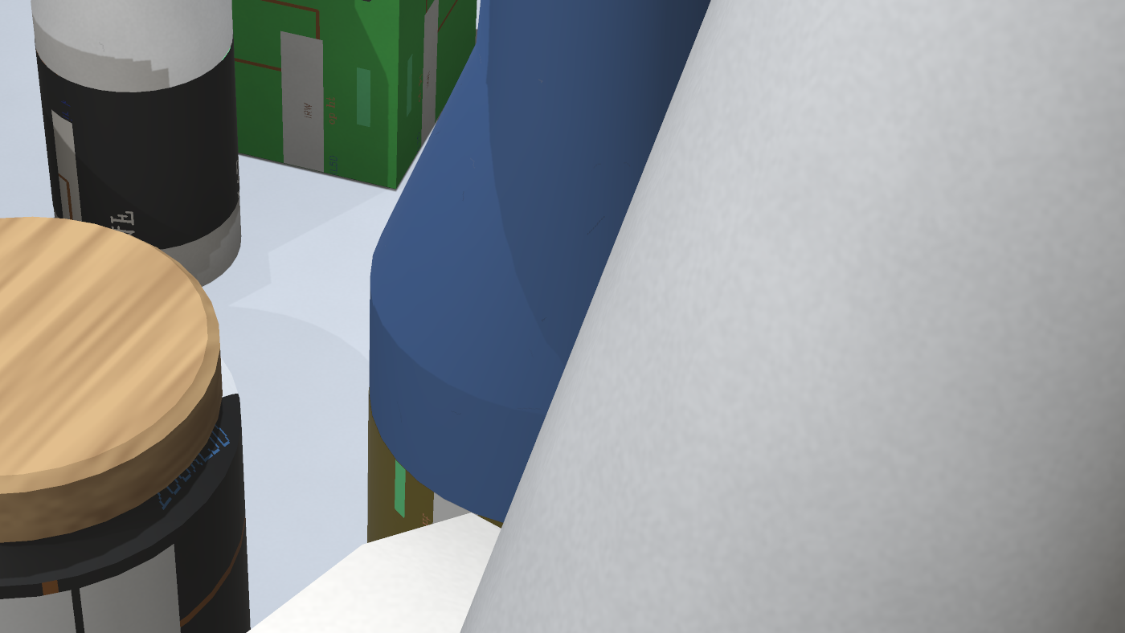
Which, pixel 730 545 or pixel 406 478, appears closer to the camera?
pixel 730 545

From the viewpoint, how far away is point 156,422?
14.10 inches

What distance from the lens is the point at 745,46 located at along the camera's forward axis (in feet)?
0.52

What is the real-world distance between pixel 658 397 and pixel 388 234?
0.17 metres

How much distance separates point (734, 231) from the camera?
15.5 cm

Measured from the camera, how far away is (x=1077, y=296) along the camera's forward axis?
0.472ft

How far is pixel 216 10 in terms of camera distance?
1.617ft

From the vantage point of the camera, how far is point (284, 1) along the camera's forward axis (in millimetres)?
538

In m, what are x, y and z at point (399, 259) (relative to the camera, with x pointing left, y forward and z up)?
(0.023, 0.315, 0.008)

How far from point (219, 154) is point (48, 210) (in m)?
0.06

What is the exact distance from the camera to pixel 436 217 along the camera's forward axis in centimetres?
30.7

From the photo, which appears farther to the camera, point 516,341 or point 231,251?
point 231,251

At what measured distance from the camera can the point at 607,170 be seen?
29.3 cm

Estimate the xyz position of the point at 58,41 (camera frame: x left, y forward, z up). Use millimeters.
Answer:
(110, 485, 60)

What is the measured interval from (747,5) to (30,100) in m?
0.46

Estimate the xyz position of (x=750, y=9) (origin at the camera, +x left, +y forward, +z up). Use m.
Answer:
(-0.013, 0.157, 0.022)

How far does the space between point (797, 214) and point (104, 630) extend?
9.65 inches

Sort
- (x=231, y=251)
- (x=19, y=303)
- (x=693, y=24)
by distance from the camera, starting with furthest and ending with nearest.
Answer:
(x=231, y=251), (x=19, y=303), (x=693, y=24)

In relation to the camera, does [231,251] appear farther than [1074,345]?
Yes

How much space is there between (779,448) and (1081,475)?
0.067 feet

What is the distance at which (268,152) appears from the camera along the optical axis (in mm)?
569

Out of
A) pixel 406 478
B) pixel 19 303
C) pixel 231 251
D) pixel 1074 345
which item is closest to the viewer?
pixel 1074 345
